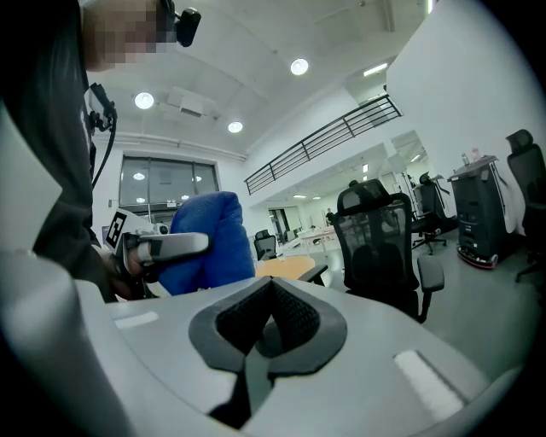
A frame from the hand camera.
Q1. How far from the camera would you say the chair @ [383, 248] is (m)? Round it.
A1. Depth: 0.60 m.

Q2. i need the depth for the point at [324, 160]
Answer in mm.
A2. Maybe 3570 mm.

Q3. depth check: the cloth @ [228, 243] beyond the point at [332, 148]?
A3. nope

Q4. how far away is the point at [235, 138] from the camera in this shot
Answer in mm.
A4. Somewhere near 5033 mm.

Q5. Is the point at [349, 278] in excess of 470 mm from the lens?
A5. yep

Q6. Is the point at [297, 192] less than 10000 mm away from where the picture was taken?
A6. yep

